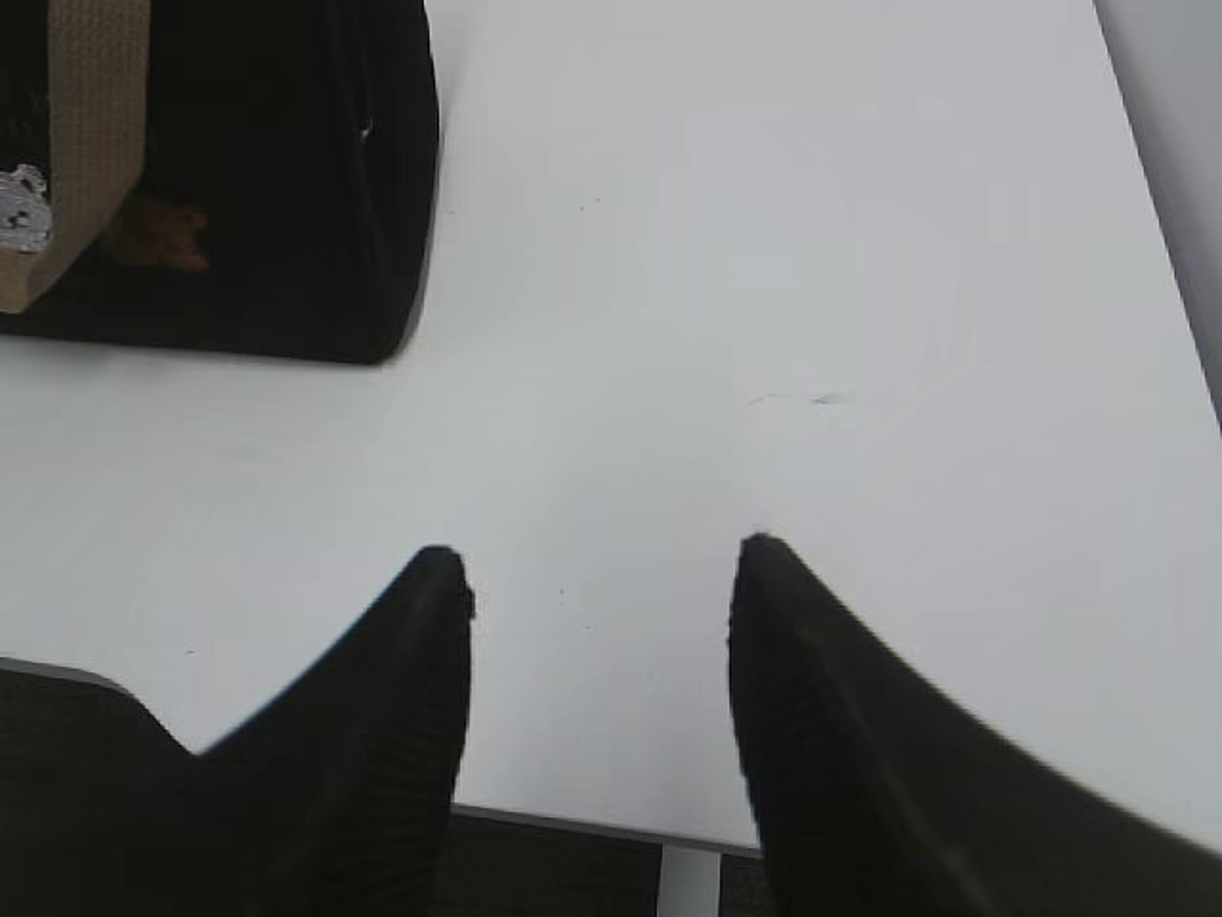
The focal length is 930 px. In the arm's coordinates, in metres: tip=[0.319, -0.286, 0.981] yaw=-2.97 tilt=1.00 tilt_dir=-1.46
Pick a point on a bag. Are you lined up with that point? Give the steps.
Bag: at (270, 172)
Going straight down, the gripper lands at: (537, 861)
Gap right in the picture: about -0.095 m
Gap up in the picture: about 0.192 m
Picture right, in the arm's axes = (cos(yaw), sin(yaw)) = (cos(-2.97), sin(-2.97)) = (-0.985, -0.171)
Picture up, in the arm's axes = (-sin(yaw), cos(yaw)) = (0.171, -0.985)
Move = gap right * picture right + gap up * picture up = -0.095 * (-0.985, -0.171) + 0.192 * (0.171, -0.985) = (0.126, -0.173) m
New position = tip + move = (0.319, -0.286) + (0.126, -0.173) = (0.445, -0.459) m
Distance to move = sqrt(0.126^2 + (-0.173)^2) = 0.214 m
Lined up (within 0.02 m)? 0.214 >= 0.02, so no
